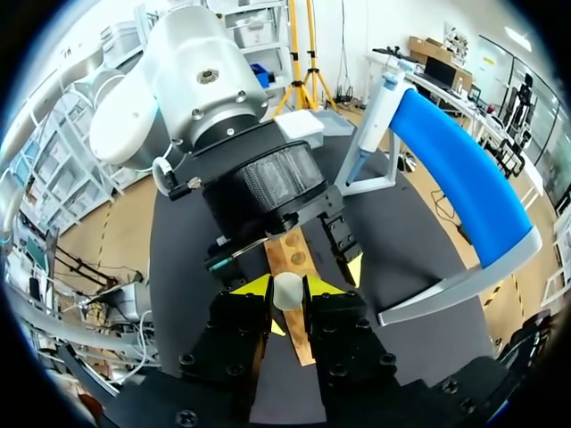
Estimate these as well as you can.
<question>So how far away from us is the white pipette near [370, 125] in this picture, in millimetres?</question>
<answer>The white pipette near [370, 125] sits about 222 millimetres away.</answer>
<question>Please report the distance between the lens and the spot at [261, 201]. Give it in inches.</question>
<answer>The camera is 3.0 inches from the spot at [261, 201].</answer>
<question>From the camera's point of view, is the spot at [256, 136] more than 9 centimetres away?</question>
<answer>Yes</answer>
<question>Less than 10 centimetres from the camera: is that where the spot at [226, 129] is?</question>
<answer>No</answer>
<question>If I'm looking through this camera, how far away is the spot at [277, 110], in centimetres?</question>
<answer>Maybe 162.8 centimetres.</answer>
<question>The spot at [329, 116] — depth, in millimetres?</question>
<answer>About 580 millimetres from the camera.</answer>
